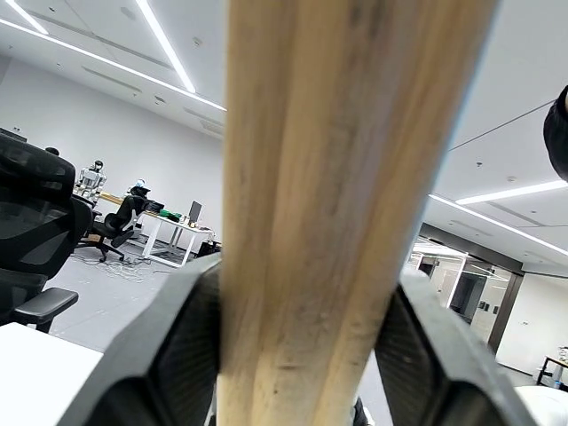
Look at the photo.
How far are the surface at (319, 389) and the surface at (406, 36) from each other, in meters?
0.085m.
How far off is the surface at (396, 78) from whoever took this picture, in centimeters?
4.2cm.
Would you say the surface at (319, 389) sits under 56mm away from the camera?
No.
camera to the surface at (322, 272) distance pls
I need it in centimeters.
6.1cm.
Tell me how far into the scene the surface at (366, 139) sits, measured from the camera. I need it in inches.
1.8in.
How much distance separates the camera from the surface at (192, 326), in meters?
0.063m.
